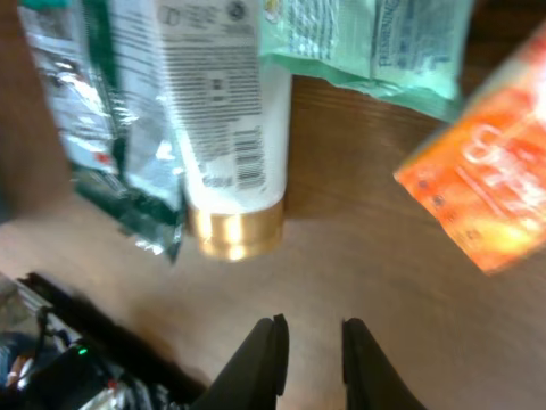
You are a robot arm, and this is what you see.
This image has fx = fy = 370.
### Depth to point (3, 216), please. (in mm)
Somewhere near 515 mm.

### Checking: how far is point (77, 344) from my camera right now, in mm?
Roughly 439 mm from the viewpoint.

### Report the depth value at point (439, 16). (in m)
It's 0.106 m away.

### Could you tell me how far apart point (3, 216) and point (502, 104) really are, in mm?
About 590 mm, straight-line.

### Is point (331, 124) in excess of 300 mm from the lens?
No.

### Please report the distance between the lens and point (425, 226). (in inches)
6.3 in or so.

